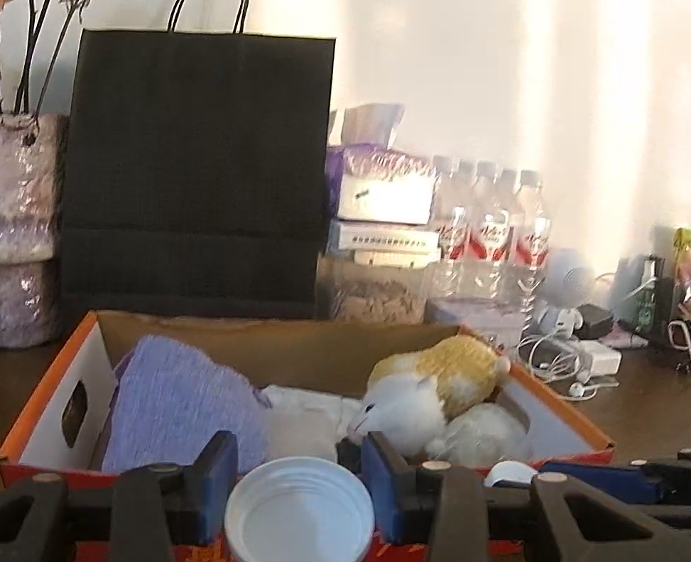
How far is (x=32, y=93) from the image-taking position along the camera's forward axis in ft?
1.600

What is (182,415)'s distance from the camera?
278 millimetres

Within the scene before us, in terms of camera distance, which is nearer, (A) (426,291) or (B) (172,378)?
(B) (172,378)

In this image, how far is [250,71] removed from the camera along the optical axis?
0.472 m

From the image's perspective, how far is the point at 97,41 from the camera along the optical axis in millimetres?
436

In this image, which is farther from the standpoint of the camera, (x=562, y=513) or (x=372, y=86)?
(x=372, y=86)

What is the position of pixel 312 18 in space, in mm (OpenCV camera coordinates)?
(-34, -312, 575)

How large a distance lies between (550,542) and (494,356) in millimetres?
325

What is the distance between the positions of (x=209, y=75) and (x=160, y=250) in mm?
176

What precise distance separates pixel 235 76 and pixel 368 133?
0.149 m

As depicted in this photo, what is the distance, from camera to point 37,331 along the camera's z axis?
48.6 centimetres

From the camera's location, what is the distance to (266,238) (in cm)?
50.8

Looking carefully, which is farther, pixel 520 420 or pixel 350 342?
pixel 350 342

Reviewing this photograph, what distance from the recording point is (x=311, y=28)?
578 mm

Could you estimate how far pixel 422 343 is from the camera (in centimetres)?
47.7

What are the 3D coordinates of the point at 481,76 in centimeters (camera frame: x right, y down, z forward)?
(18.1, -26.7, 64.3)

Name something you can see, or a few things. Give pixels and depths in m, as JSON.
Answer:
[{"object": "black paper bag", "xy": [199, 168], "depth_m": 0.482}, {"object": "wide white lid", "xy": [300, 523], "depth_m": 0.114}, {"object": "orange-red cardboard box", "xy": [562, 416], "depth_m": 0.325}, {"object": "purple cloth", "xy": [182, 402], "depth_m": 0.289}]

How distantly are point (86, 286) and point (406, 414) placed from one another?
341 mm
